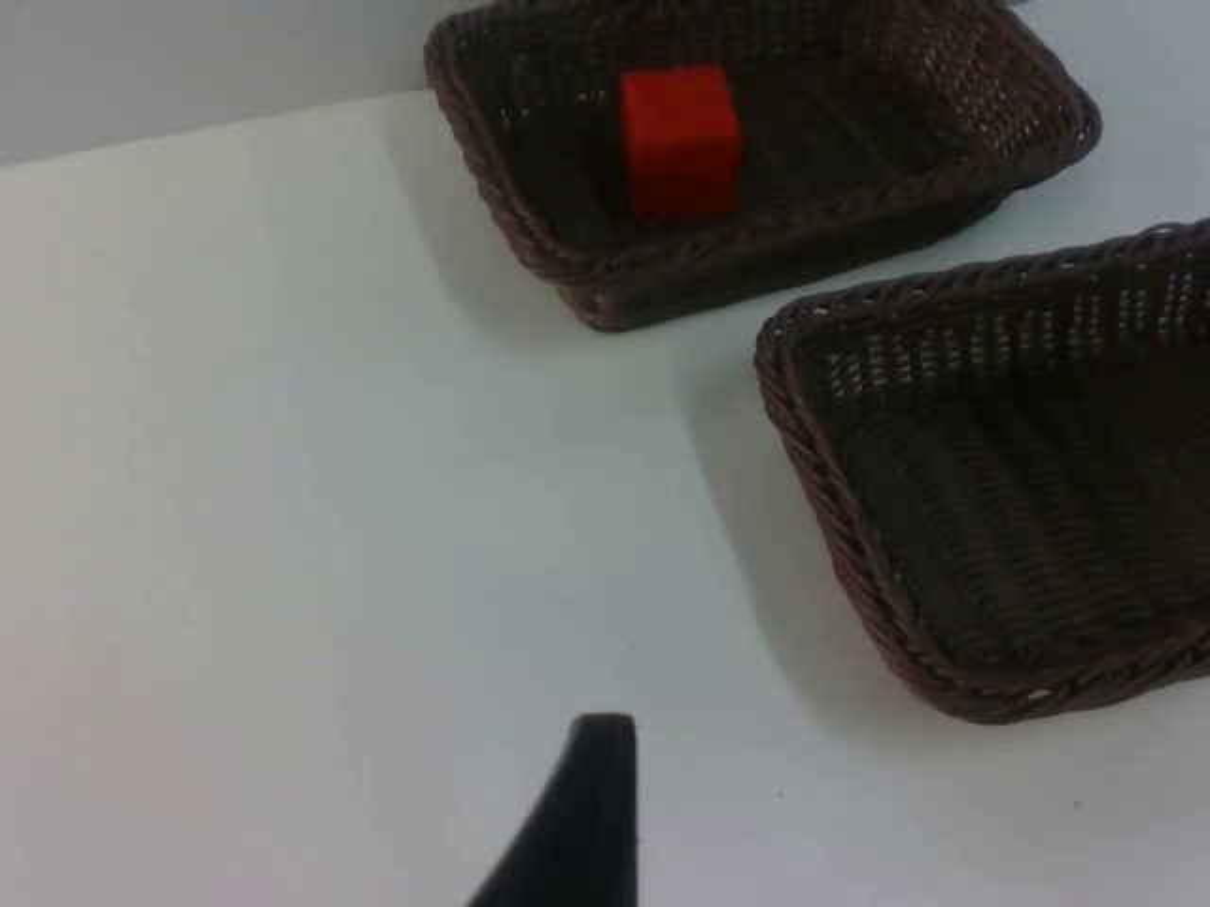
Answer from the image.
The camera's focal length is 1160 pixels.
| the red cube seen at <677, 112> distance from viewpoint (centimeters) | 53.8 |
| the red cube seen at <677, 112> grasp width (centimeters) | 5.3 |
